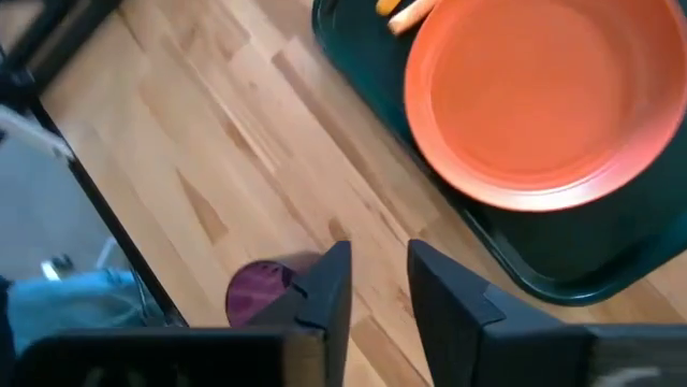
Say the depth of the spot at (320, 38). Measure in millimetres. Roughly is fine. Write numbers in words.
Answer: Three hundred ninety-six millimetres
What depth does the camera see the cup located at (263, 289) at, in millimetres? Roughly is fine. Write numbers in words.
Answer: Three hundred fifteen millimetres
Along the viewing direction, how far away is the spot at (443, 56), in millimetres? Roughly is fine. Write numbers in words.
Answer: Three hundred sixty-nine millimetres
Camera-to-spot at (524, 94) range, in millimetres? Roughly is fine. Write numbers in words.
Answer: Three hundred sixty-one millimetres
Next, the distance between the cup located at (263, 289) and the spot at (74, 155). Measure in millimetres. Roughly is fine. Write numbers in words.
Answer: Four hundred fifteen millimetres
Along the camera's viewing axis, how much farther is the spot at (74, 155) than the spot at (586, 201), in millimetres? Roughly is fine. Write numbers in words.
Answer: One hundred ninety-two millimetres
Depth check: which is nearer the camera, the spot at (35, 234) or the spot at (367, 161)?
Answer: The spot at (367, 161)
